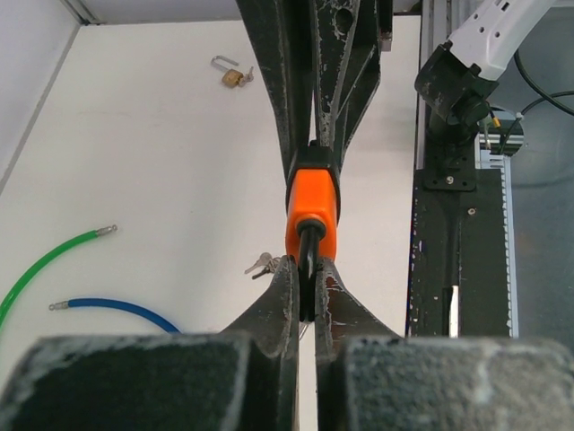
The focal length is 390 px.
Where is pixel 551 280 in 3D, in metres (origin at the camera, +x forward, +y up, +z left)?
(0.455, -0.081, -0.329)

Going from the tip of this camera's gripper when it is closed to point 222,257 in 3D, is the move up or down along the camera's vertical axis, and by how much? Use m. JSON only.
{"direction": "down", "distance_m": 0.042}

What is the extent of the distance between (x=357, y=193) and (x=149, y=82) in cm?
45.9

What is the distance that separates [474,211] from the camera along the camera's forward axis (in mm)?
506

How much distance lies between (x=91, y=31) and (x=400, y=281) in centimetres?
81.1

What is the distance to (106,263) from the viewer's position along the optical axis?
24.01 inches

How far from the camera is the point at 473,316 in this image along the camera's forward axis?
0.459m

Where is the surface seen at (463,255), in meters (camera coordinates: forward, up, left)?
(0.489, -0.052, -0.231)

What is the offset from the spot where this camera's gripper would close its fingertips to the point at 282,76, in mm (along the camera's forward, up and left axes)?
(24, 80, 11)

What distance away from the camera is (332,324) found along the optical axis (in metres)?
0.081

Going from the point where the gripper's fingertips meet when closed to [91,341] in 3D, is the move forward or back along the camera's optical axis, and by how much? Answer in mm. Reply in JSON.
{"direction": "back", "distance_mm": 113}

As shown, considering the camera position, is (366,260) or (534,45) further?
(534,45)

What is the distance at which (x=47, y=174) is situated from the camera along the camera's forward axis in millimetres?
709

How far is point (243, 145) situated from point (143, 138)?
7.35 inches

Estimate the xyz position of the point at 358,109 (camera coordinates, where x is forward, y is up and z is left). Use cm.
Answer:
(20.7, 5.8, -3.9)

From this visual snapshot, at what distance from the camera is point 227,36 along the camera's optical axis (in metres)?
0.747

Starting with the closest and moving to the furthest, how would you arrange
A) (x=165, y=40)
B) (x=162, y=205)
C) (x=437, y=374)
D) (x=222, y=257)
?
(x=437, y=374) → (x=222, y=257) → (x=162, y=205) → (x=165, y=40)

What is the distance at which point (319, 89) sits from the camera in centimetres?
17.1

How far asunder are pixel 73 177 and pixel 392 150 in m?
0.544

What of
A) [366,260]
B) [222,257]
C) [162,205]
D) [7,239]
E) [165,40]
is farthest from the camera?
[165,40]

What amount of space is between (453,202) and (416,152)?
98mm

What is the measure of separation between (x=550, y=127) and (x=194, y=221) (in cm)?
54.7

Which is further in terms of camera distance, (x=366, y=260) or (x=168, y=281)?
(x=168, y=281)

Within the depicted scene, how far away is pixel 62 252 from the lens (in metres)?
0.634

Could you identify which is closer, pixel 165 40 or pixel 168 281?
pixel 168 281

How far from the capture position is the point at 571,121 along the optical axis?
0.528 metres

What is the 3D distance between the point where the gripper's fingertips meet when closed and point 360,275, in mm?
382
